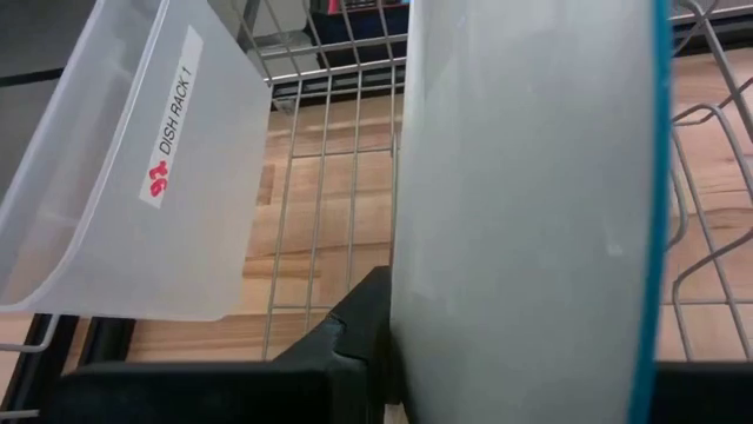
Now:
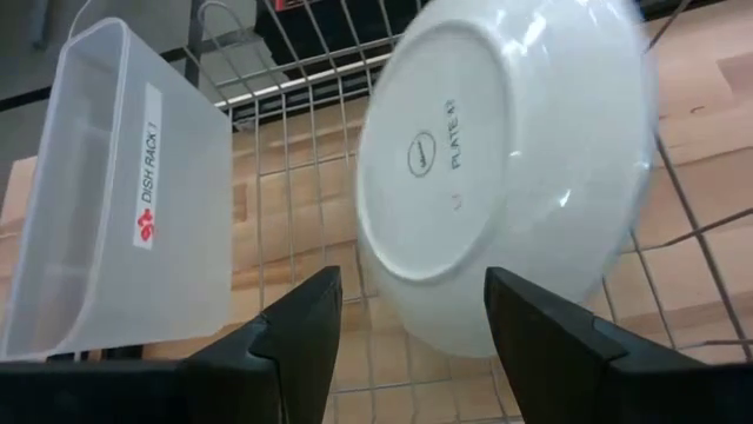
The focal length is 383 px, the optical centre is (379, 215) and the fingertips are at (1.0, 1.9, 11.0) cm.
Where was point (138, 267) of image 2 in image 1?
[139, 226]
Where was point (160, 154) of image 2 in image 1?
[188, 106]
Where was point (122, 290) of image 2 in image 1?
[117, 247]
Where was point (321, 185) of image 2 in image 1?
[357, 177]
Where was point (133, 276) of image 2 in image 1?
[132, 234]
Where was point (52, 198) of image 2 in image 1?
[62, 133]
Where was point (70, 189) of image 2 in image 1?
[84, 128]
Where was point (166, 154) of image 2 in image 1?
[196, 107]
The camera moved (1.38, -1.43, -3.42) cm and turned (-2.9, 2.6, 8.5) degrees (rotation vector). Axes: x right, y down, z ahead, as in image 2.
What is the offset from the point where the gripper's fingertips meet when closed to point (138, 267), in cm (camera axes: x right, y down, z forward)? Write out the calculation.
Same point in image 1: (139, 226)
Lens distortion: small
With the camera's turn undone = (139, 226) rotated by (2.9, -2.6, -8.5) degrees = (118, 244)
Disparity in y = 244 − 267 = -23 px
Pixels from centre = 244 − 215 = 29 px
Depth = (focal length × move down − pixels from centre × move ahead) ÷ disparity = (383 × (-1.43) − 29 × (-3.42)) ÷ (-23) = (-547.69 − (-99.18)) ÷ (-23) = -448.51 ÷ (-23) = 19.5 cm
Right of the camera ≈ -12.5 cm
Down from the camera ≈ 2.7 cm
From the fingertips = (right, down, depth) − fingertips = (-12.5, 2.7, 19.5) − (1.0, 1.9, 11.0) = (-13.5, 0.8, 8.5) cm
Between the fingers? no
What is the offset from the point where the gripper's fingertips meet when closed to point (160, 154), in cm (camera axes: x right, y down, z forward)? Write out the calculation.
Same point in image 1: (188, 106)
Lens distortion: small
With the camera's turn undone = (188, 106) rotated by (2.9, -2.6, -8.5) degrees = (147, 114)
Disparity in y = 114 − 154 = -40 px
Pixels from centre = 114 − 215 = -101 px
Depth = (focal length × move down − pixels from centre × move ahead) ÷ disparity = (383 × (-1.43) − (-101) × (-3.42)) ÷ (-40) = (-547.69 − 345.42) ÷ (-40) = -893.11 ÷ (-40) = 22.3 cm
Right of the camera ≈ -12.9 cm
Down from the camera ≈ -3.6 cm
From the fingertips = (right, down, depth) − fingertips = (-12.9, -3.6, 22.3) − (1.0, 1.9, 11.0) = (-13.9, -5.5, 11.3) cm
Between the fingers? no
